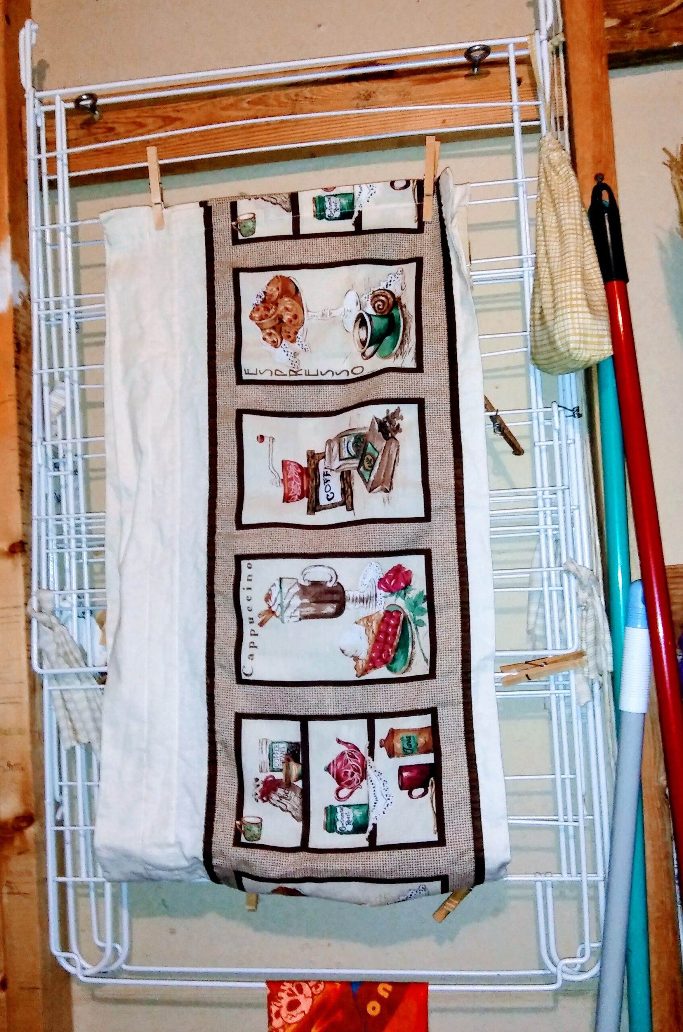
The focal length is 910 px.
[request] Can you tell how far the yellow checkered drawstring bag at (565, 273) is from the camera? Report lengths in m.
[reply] 0.848m
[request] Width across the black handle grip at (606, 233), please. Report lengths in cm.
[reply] 2.6cm
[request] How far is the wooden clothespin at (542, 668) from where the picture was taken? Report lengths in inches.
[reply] 35.1in
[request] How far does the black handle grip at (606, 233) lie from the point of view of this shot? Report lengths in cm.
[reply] 87.4cm
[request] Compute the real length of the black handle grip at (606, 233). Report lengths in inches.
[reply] 3.9in
